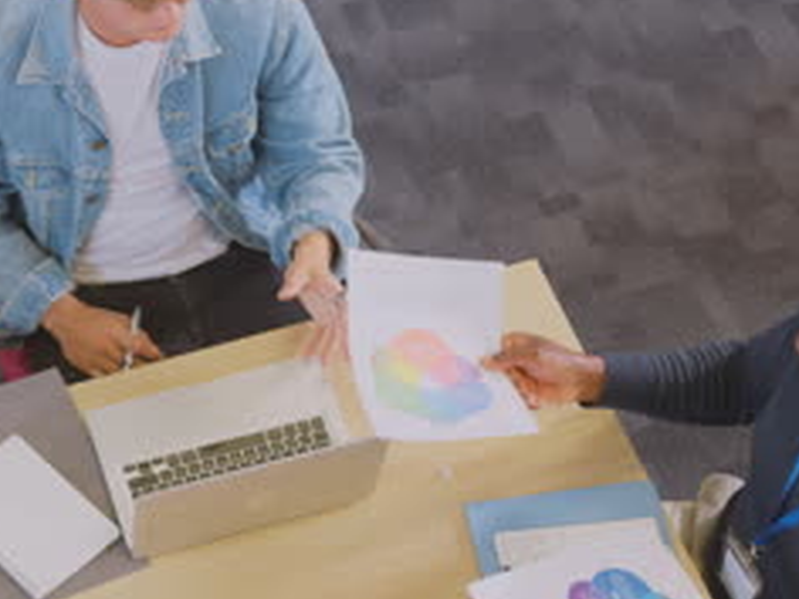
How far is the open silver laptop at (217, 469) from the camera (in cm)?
175.8
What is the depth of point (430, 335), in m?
1.784
